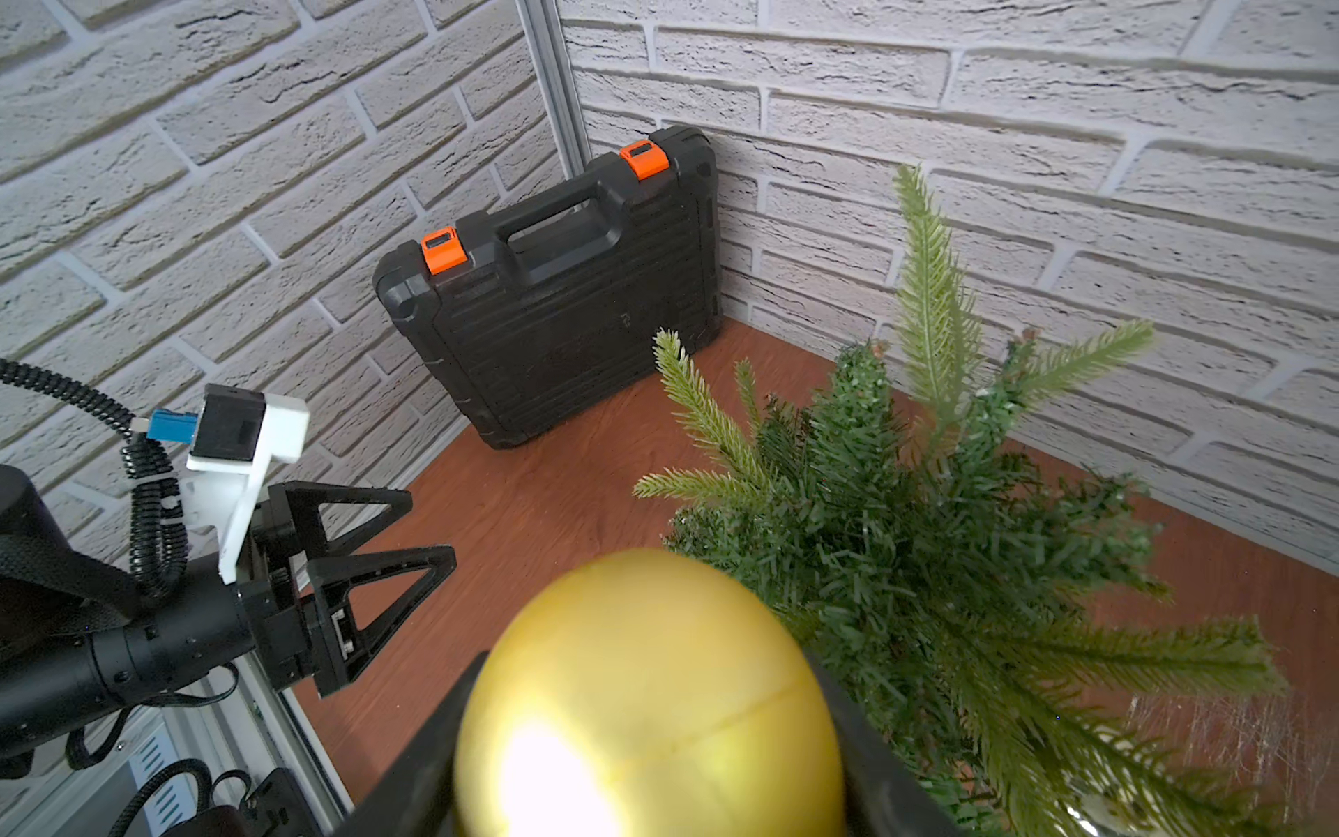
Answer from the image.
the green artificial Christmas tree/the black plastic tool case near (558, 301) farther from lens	the black plastic tool case
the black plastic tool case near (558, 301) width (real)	0.359 meters
